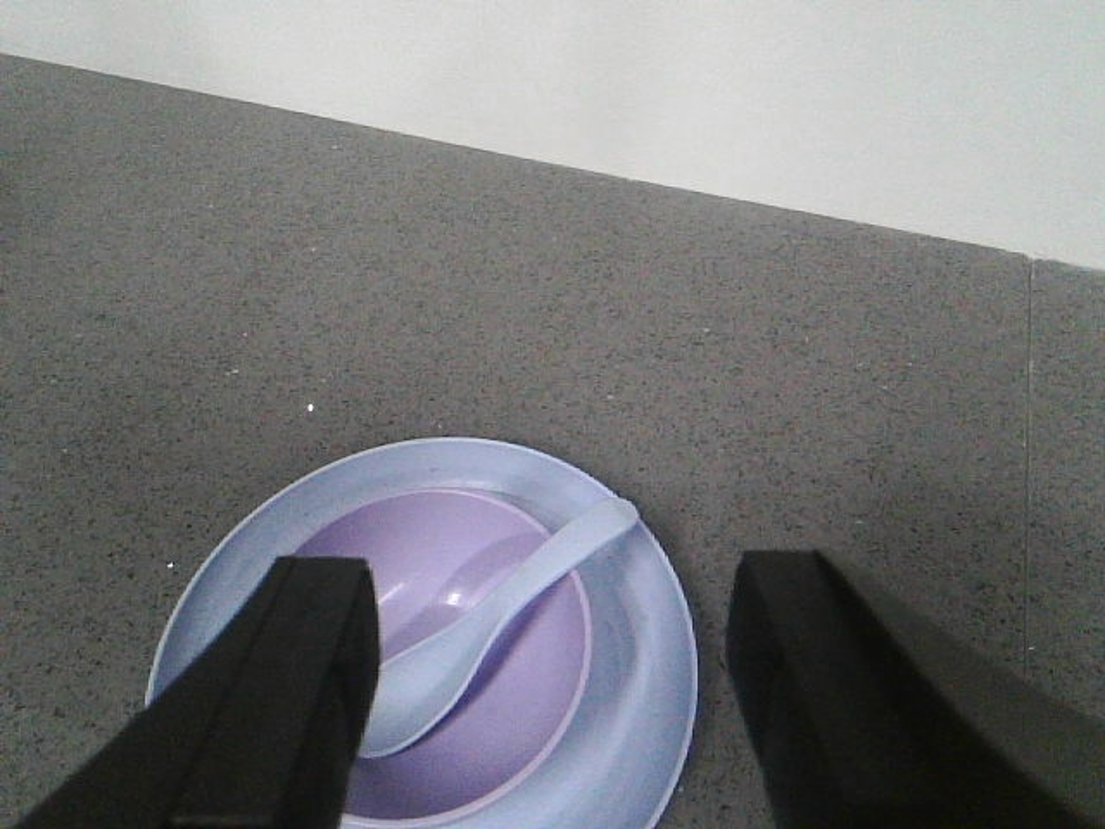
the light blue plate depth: 34.2 centimeters
